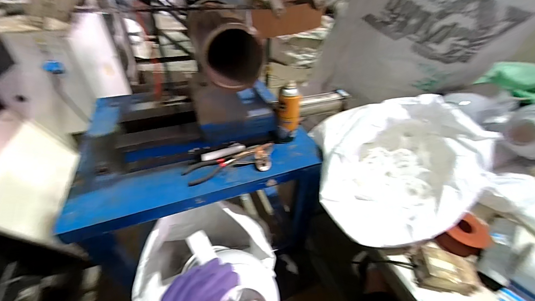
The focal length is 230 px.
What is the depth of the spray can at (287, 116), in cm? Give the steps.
Edges: (290, 81), (286, 142)
Actual span ≈ 17.5 cm
Span in the image = sqrt((290 - 286)^2 + (142 - 81)^2) = 61 px
Distance from the camera = focal length * actual span / span in the image = 230 * 17.5 / 61 = 66.0 cm
